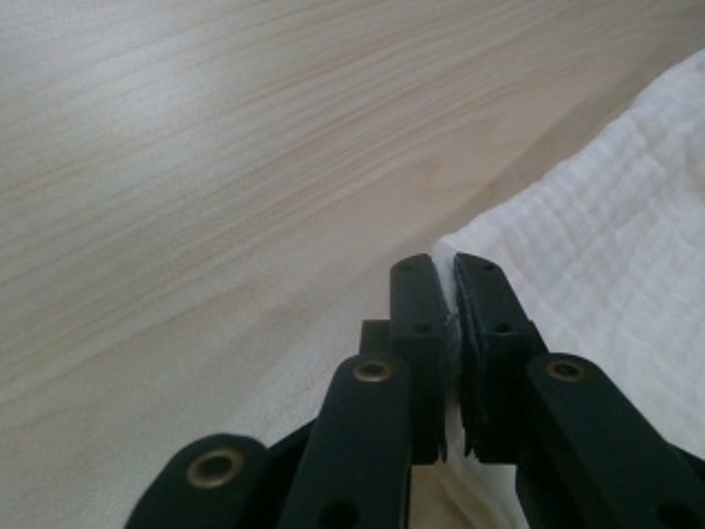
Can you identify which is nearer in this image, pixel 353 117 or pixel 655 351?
pixel 655 351

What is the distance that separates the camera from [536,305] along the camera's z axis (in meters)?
0.121

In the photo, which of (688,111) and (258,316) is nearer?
(258,316)

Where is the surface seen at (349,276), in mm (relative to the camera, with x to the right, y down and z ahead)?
(-1, 4, 141)

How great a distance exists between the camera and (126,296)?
0.433 ft

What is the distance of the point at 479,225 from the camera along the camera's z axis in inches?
5.12

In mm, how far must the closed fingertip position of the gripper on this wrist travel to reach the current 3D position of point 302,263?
46

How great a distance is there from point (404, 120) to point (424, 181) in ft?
0.104

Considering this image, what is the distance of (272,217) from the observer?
0.150 m

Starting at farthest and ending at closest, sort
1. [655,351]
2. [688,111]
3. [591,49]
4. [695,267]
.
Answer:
[591,49]
[688,111]
[695,267]
[655,351]

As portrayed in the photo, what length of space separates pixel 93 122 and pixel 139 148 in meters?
0.020

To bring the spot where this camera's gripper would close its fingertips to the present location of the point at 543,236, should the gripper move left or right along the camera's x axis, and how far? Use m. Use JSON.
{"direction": "right", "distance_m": 0.034}

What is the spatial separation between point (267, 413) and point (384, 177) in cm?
8.6

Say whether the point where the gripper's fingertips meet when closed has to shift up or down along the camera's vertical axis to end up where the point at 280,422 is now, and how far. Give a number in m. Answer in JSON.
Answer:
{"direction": "down", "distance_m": 0.030}

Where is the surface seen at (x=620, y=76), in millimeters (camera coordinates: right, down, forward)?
(126, -89, 213)

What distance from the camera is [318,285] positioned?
0.138 meters

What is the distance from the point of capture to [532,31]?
22.6cm

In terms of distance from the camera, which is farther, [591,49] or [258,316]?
[591,49]

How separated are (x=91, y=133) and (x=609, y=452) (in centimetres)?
17.1

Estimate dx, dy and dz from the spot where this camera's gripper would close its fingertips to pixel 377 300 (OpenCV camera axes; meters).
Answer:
(-0.013, 0.003, 0.025)

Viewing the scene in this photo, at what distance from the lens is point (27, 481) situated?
107 mm

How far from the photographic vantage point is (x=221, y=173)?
15.8 cm

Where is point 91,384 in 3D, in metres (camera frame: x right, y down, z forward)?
(-0.062, 0.028, 0.119)

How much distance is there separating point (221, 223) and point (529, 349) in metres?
0.103

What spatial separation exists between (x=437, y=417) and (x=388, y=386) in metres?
0.013

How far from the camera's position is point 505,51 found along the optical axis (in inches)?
8.42

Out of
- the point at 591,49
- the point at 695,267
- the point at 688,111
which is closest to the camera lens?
the point at 695,267
